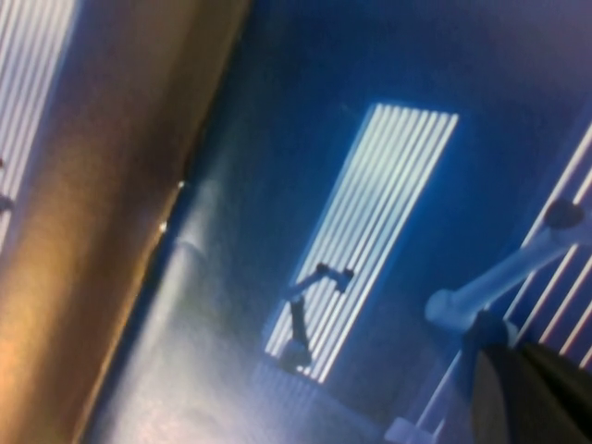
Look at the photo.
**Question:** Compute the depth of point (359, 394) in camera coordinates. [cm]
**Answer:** The depth of point (359, 394) is 13.5 centimeters.

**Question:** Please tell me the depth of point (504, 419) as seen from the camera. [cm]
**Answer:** Point (504, 419) is at a depth of 9.2 centimeters.

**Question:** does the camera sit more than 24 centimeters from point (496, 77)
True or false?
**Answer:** False.

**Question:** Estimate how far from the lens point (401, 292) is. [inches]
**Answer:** The depth of point (401, 292) is 5.0 inches.

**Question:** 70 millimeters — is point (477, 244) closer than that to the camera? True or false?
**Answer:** False.

